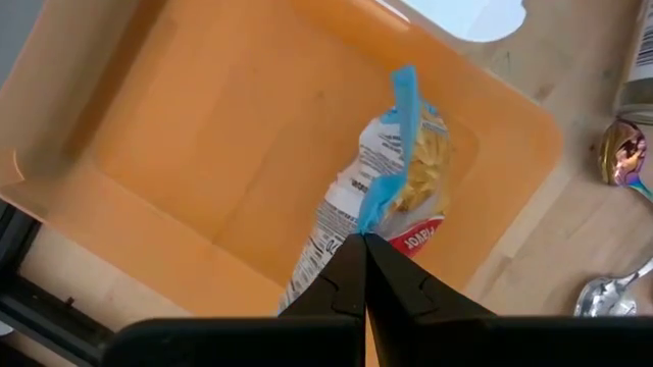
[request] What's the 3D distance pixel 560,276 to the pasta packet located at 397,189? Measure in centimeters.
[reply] Best guess: 20.0 cm.
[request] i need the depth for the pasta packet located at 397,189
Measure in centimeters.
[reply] Depth: 10.6 cm.
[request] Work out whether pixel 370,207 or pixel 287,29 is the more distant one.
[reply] Farther: pixel 287,29
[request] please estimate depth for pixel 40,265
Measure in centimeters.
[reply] The camera is 24.8 cm from pixel 40,265.
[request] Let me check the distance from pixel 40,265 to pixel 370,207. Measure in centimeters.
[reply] Around 27.8 cm.
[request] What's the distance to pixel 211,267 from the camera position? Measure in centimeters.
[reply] Depth: 23.7 cm.
